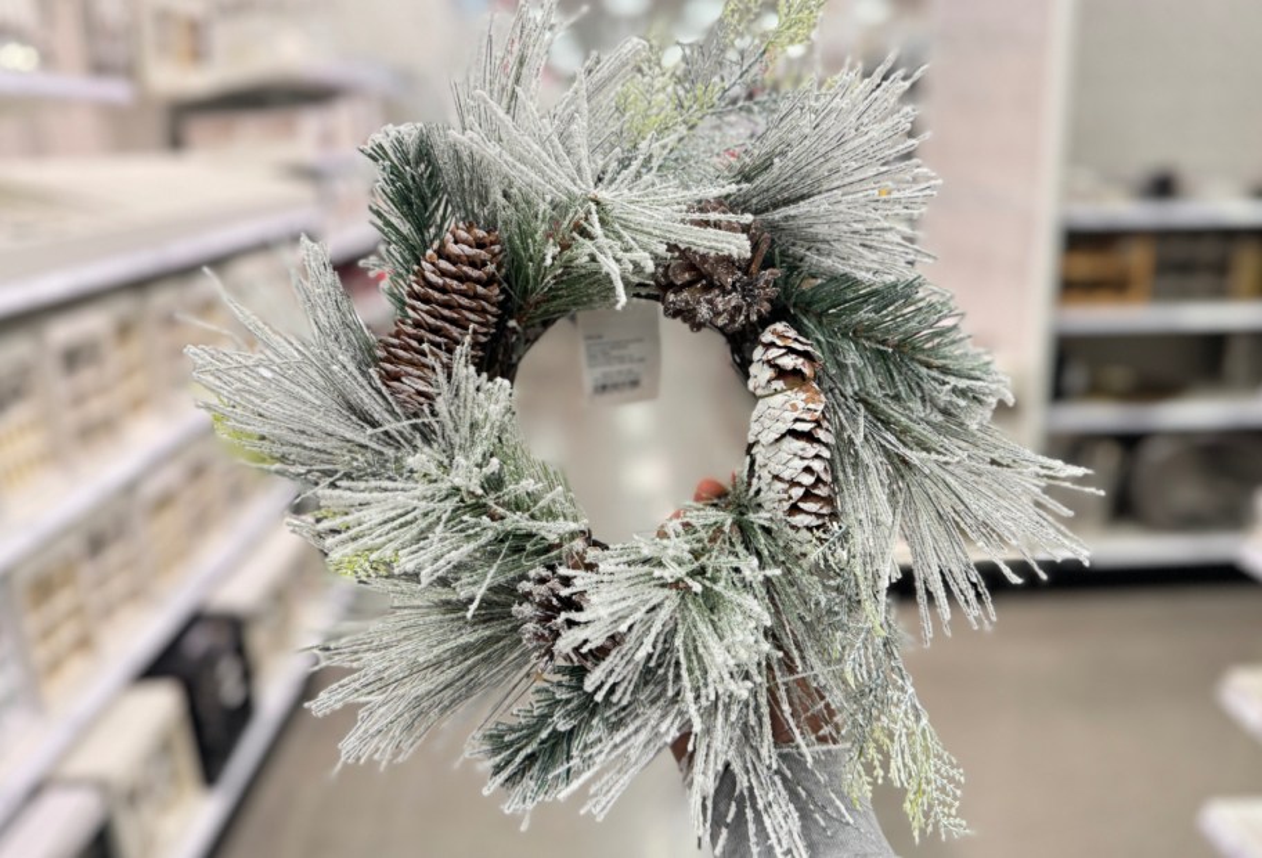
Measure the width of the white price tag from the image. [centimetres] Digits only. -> 4.0
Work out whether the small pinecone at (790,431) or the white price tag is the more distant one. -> white price tag
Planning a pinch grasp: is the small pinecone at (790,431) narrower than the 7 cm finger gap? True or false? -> True.
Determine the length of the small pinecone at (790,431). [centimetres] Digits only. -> 8.8
